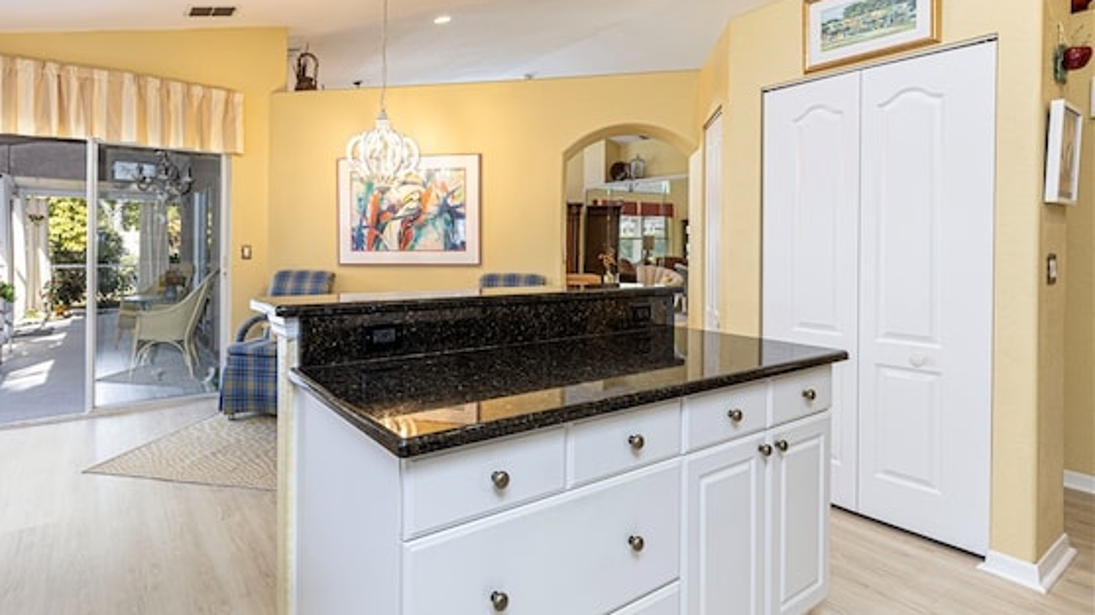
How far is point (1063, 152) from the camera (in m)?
2.254
